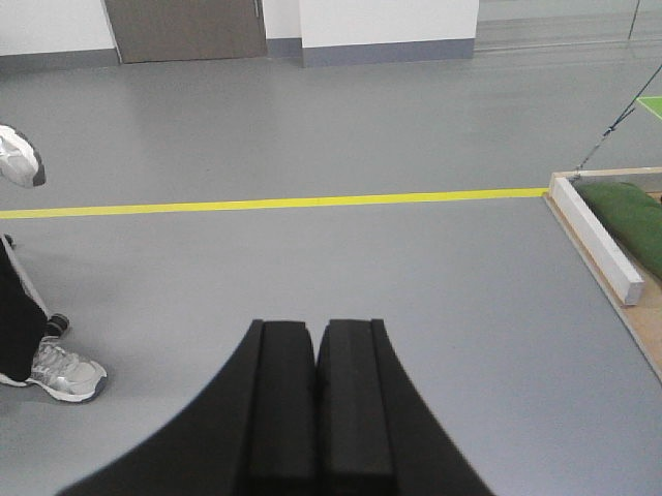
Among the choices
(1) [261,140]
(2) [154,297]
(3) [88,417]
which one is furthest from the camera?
(1) [261,140]

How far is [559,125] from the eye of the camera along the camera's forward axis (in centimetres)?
215.0

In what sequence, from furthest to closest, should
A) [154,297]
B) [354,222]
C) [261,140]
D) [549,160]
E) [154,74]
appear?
[154,74] → [261,140] → [549,160] → [354,222] → [154,297]

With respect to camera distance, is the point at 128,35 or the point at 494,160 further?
the point at 128,35

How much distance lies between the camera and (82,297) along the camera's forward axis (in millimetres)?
1481

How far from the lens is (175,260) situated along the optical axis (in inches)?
62.41

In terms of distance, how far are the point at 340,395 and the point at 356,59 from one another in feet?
9.93

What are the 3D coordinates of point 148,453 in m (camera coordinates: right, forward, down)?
(-0.029, 0.087, 0.039)

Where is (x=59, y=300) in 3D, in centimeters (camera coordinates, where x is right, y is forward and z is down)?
(-74.2, 147.4, 21.9)

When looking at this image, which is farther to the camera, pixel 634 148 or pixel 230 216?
pixel 634 148

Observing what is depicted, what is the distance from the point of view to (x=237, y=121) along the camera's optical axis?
7.999ft

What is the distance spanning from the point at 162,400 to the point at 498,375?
0.76 metres

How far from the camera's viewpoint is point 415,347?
4.066 feet

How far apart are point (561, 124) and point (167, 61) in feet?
7.76

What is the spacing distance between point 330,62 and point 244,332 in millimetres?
2096

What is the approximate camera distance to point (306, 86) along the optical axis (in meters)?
2.75

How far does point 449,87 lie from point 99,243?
180.7 centimetres

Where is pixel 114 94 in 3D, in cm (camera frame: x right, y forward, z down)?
(-114.0, 287.1, -72.3)

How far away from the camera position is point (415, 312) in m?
1.33

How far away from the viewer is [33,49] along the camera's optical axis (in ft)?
10.72

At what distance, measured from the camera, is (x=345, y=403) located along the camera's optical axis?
0.10 metres

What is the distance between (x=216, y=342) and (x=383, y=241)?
598 millimetres

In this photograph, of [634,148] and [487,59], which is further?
[487,59]
